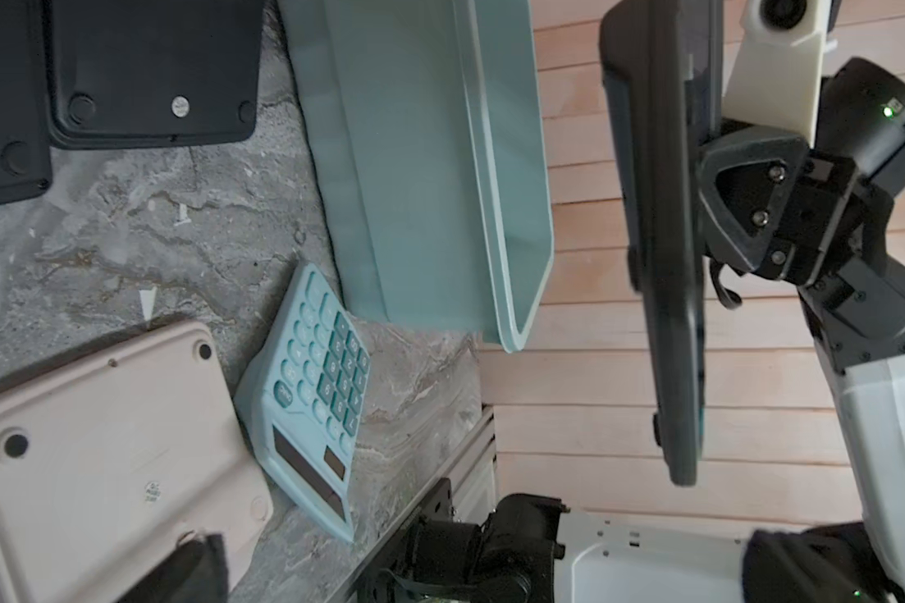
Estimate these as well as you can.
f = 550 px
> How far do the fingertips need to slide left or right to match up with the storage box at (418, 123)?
That's 4.2 cm to the left.
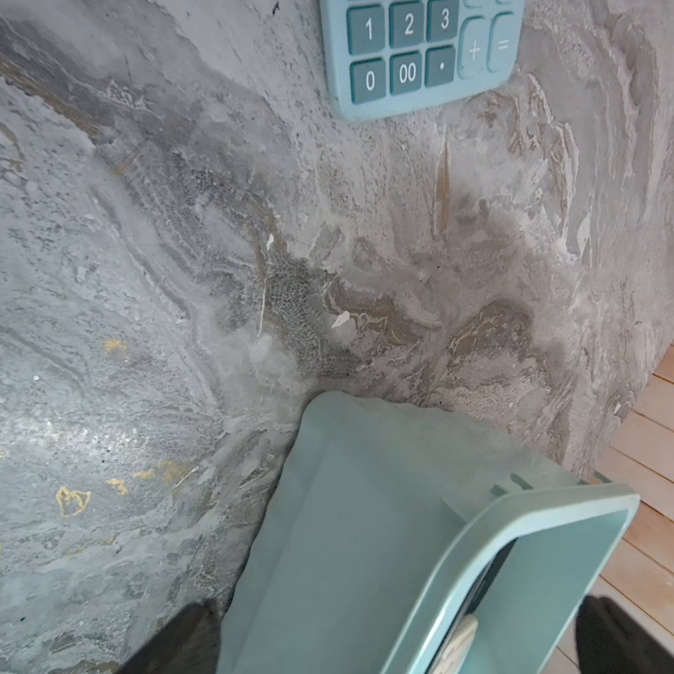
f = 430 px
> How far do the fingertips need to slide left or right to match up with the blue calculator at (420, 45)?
That's 1.0 cm to the right.
